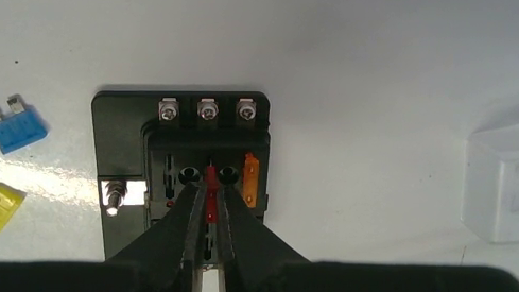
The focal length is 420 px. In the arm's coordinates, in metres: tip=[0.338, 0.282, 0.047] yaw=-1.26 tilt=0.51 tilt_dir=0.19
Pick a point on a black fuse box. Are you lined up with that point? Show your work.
Black fuse box: pixel (126, 139)
Going straight down, the gripper lands at: (201, 178)
Error right in the picture ≈ -0.029 m
Error up in the picture ≈ 0.010 m
Picture right, in the arm's axes = (cos(yaw), sin(yaw)) = (cos(-1.26), sin(-1.26)) = (0.306, -0.952)
Picture up, in the arm's axes = (-sin(yaw), cos(yaw)) = (0.952, 0.306)
Move = error right × picture right + error up × picture up = -0.029 × (0.306, -0.952) + 0.010 × (0.952, 0.306) = (0.001, 0.031) m
New position = tip + move = (0.338, 0.282) + (0.001, 0.031) = (0.339, 0.313) m
Length of the move = √(0.001² + 0.031²) = 0.031 m
Lined up (within 0.02 m)? 0.031 ≥ 0.02, so no
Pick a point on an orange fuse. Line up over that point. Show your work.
Orange fuse: pixel (249, 179)
Going straight down, the gripper lands at: (201, 178)
Error right in the picture ≈ 0.019 m
Error up in the picture ≈ -0.001 m
Picture right, in the arm's axes = (cos(yaw), sin(yaw)) = (cos(-1.26), sin(-1.26)) = (0.306, -0.952)
Picture up, in the arm's axes = (-sin(yaw), cos(yaw)) = (0.952, 0.306)
Move = error right × picture right + error up × picture up = 0.019 × (0.306, -0.952) + (-0.001) × (0.952, 0.306) = (0.005, -0.018) m
New position = tip + move = (0.338, 0.282) + (0.005, -0.018) = (0.343, 0.264) m
Length of the move = √(0.005² + (-0.018)²) = 0.019 m
Lined up already (within 0.02 m)? 0.019 < 0.02, so yes
